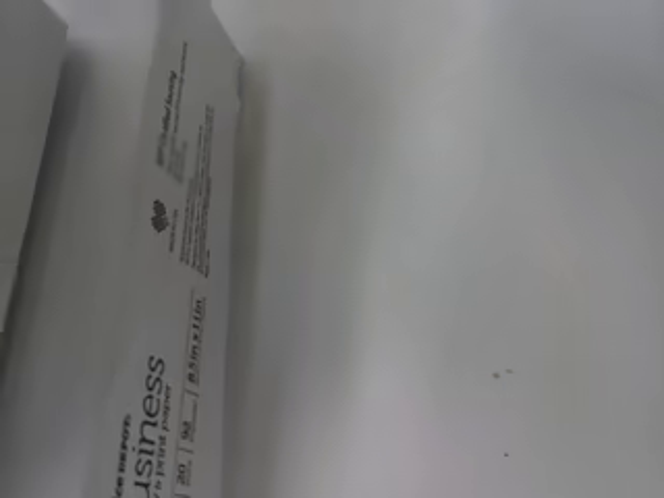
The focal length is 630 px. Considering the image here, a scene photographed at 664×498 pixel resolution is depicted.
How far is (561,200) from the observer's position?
0.167 meters

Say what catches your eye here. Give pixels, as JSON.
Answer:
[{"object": "white pack", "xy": [154, 343]}]
